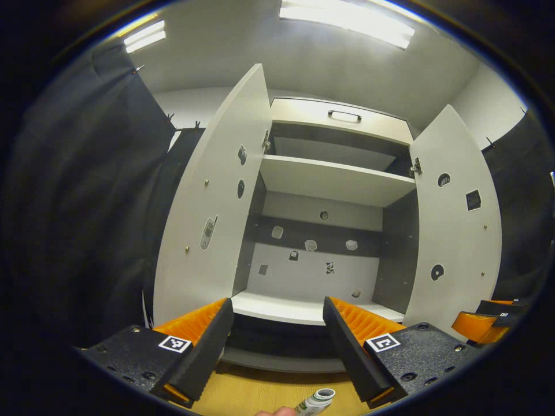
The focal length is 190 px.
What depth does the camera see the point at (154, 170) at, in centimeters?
About 91 centimeters.
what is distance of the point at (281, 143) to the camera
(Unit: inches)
About 27 inches.
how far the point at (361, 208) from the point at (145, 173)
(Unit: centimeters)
About 112 centimeters.
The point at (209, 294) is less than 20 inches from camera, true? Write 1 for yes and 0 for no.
1
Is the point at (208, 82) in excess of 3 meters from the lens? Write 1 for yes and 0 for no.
0
